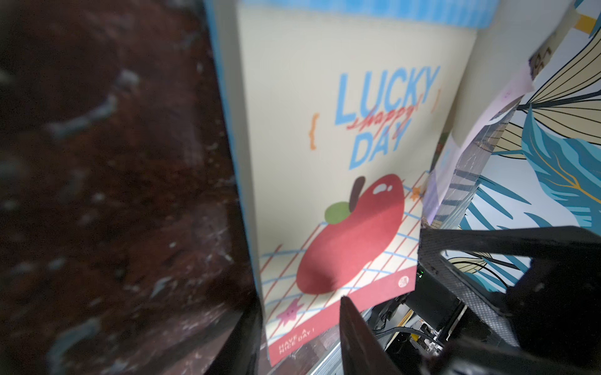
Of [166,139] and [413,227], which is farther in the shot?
[413,227]

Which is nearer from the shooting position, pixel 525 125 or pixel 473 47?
pixel 473 47

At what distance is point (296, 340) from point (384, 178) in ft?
0.277

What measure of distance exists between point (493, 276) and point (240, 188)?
0.753 m

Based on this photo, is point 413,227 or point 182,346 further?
point 413,227

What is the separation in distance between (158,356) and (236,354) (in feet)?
0.101

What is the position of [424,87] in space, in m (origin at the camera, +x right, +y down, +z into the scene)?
(0.041, -0.031, 0.070)

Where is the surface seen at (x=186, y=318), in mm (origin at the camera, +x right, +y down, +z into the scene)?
(-39, 42, 72)

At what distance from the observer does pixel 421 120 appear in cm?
7.7

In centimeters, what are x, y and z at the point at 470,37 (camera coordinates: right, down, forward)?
(5.6, -4.6, 7.0)

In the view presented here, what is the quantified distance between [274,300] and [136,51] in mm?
80

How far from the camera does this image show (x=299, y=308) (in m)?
0.092

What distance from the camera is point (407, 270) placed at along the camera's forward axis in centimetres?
12.5

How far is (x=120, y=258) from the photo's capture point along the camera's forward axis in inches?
1.96

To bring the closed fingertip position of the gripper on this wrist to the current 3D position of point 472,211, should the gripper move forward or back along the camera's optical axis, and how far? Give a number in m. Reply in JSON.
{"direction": "forward", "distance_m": 0.446}

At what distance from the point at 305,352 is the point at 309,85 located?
7.98 inches

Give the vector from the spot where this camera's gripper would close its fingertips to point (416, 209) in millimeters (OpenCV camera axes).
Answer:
(59, -40, 12)

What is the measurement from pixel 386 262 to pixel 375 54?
9.6cm

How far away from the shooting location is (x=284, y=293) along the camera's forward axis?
82 mm

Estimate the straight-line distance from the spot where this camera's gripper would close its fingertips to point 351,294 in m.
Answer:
0.030

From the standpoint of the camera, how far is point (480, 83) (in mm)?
77

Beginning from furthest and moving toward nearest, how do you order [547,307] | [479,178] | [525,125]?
1. [479,178]
2. [525,125]
3. [547,307]

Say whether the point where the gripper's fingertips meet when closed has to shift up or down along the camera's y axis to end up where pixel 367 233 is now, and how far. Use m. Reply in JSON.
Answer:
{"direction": "up", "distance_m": 0.031}

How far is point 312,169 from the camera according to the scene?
0.200 feet

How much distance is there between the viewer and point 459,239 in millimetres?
112

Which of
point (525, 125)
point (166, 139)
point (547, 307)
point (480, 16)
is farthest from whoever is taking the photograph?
point (525, 125)

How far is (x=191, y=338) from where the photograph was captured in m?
0.078
